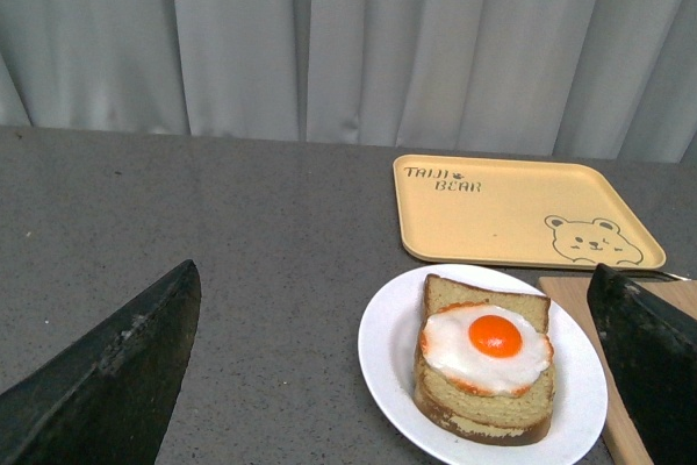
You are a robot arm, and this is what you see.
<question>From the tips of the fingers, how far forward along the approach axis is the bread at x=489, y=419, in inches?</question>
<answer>4.9 in.</answer>
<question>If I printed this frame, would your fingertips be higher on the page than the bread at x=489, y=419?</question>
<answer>Yes.</answer>
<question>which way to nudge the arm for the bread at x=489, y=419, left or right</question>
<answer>Right.</answer>
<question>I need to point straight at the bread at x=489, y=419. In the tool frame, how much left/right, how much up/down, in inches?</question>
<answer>3.6 in right, then 9.3 in down.</answer>
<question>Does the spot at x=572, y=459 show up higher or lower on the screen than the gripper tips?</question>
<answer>Lower.</answer>
